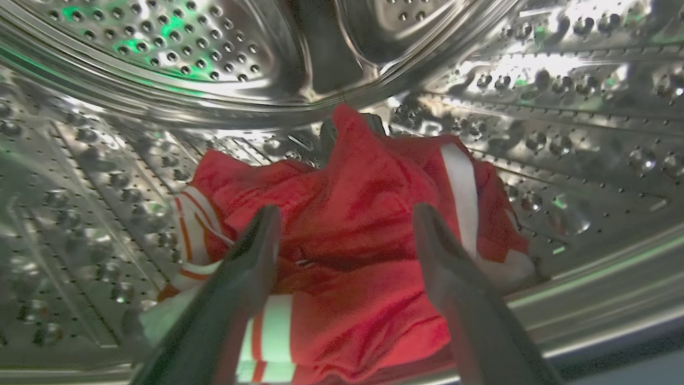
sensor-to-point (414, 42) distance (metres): 0.335
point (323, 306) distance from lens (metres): 0.137
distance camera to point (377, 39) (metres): 0.331
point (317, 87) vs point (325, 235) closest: point (325, 235)
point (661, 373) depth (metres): 0.097
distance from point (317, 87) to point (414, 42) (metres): 0.108
